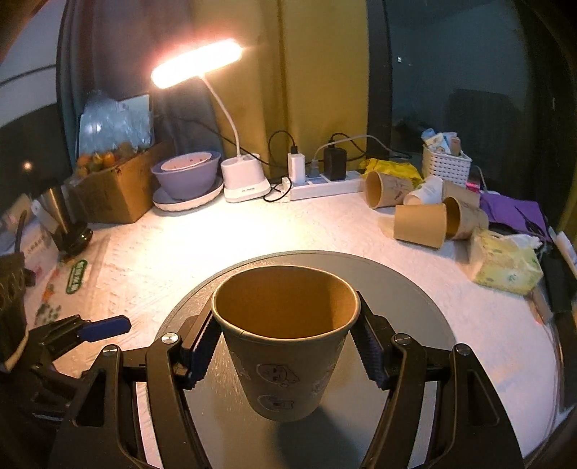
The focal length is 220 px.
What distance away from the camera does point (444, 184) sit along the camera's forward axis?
326mm

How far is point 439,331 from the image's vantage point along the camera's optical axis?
0.176 m

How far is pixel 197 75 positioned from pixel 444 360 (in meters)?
0.432

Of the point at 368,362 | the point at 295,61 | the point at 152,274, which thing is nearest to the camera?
the point at 368,362

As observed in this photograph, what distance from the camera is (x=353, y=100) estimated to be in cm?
39.2

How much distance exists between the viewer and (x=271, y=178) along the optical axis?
20.14 inches

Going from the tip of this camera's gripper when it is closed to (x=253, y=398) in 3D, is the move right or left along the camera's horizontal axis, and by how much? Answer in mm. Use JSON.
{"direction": "left", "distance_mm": 20}

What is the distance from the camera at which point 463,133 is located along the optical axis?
46.0cm

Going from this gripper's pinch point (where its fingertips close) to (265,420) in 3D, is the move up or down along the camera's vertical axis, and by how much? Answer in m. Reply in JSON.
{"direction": "down", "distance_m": 0.110}

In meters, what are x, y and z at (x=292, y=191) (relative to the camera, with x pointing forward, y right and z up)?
(0.441, 0.014, 0.091)

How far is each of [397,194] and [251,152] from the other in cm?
32.5

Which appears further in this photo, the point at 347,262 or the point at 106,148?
the point at 106,148

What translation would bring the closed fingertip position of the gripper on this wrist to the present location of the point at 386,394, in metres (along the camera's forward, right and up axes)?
(0.008, 0.084, -0.096)

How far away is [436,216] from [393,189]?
0.405ft

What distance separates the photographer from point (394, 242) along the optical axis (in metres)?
0.312

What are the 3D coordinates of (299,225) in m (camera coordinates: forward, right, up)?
(0.372, 0.024, 0.018)

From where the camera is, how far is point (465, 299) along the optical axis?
201mm

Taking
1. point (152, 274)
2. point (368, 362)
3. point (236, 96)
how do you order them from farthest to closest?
point (236, 96), point (152, 274), point (368, 362)

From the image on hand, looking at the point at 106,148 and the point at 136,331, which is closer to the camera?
the point at 136,331

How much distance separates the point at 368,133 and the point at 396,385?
528 mm

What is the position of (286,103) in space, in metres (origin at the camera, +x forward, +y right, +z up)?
(0.418, 0.002, 0.285)

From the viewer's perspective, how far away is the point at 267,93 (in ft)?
1.309

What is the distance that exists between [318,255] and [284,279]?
17.3cm

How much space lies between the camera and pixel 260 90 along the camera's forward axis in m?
0.381

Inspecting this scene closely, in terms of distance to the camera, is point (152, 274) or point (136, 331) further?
point (152, 274)

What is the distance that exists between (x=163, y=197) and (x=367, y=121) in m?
0.496

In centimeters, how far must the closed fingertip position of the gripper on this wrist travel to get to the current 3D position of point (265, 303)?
1.5
